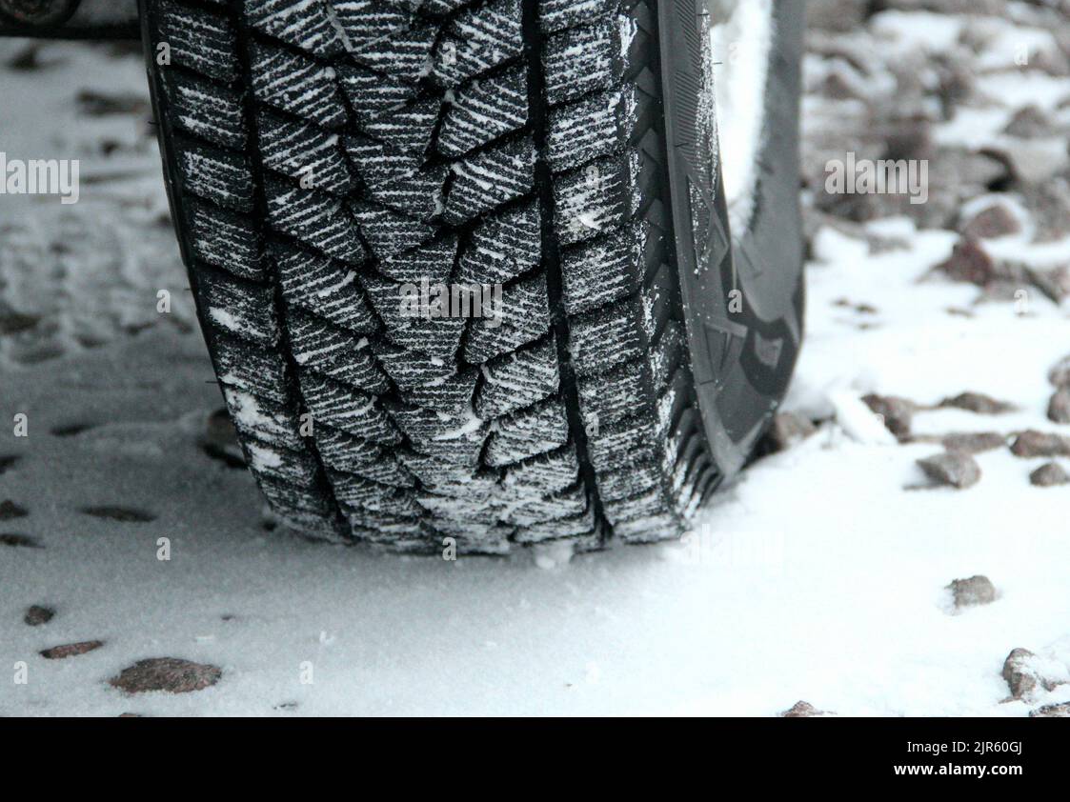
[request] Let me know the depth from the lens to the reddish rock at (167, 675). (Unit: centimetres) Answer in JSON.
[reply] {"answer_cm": 81}
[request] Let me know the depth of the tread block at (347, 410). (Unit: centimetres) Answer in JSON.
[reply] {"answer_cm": 81}
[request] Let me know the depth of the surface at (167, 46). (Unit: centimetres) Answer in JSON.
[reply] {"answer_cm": 76}
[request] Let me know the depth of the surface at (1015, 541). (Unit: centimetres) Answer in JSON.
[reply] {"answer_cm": 89}
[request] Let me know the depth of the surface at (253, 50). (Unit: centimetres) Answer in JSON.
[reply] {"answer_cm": 75}
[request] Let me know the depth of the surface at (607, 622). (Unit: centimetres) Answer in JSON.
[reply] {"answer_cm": 85}
